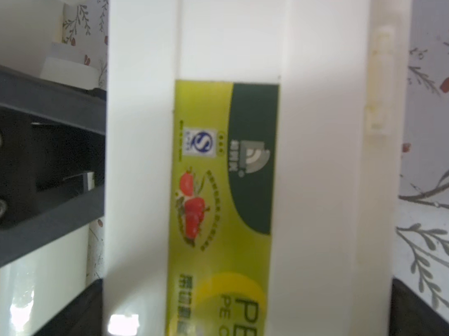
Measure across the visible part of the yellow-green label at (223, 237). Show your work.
Real size ~ 3.3 cm
Edges: (169, 235), (270, 240)
Size in pixels = sqrt((270 - 169)**2 + (240 - 235)**2) = 101 px
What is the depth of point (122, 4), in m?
0.080
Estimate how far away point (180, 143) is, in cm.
8.5
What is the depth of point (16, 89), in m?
0.083
